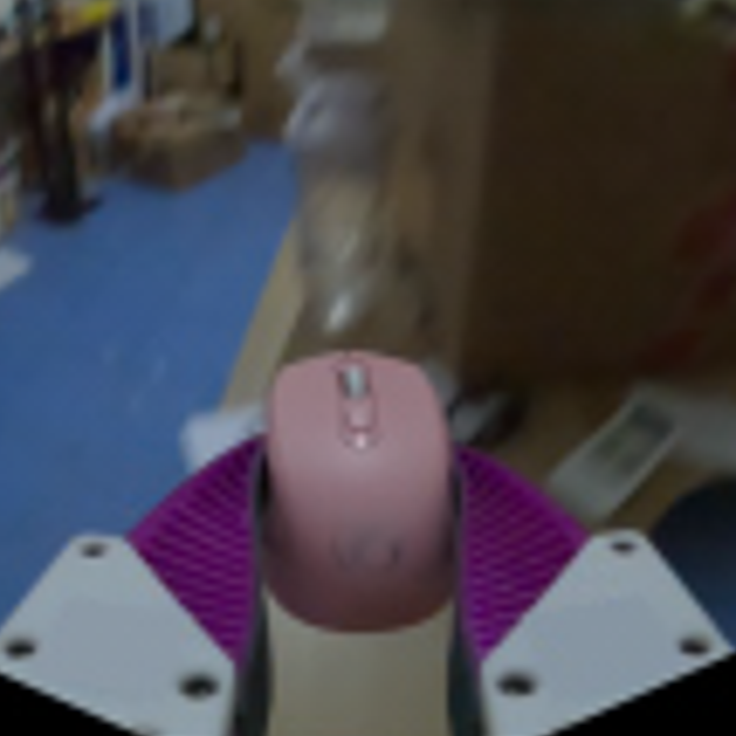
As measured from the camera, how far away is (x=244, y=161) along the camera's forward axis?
9.027 feet

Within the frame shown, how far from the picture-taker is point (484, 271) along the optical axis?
1.400ft

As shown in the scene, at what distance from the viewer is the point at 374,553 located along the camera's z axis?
0.132m

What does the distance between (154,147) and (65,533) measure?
1.803 meters

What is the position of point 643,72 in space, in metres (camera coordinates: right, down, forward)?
(0.184, -0.182, 0.329)

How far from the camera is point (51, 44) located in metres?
1.973

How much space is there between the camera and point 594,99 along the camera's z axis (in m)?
0.341

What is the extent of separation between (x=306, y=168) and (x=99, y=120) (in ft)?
8.293

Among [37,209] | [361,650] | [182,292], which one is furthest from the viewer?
[37,209]

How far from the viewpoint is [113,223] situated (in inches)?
88.13

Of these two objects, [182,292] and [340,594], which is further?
[182,292]

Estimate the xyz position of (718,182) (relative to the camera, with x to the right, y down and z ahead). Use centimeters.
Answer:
(26.8, -12.3, 38.4)

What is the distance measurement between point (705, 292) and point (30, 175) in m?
2.839

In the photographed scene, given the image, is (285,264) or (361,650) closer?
(361,650)

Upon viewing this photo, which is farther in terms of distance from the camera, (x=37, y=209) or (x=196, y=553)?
(x=37, y=209)

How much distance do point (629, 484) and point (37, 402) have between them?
1.498m

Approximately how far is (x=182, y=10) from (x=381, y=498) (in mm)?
3478

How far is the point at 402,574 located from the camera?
5.30 inches

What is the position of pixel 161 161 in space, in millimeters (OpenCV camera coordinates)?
(-895, -859, 2377)

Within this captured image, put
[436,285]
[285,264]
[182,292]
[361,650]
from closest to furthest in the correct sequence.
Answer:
1. [361,650]
2. [436,285]
3. [285,264]
4. [182,292]

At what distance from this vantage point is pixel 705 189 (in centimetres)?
38.6

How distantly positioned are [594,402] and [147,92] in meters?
3.031

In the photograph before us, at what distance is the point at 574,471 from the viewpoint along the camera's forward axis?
415 millimetres
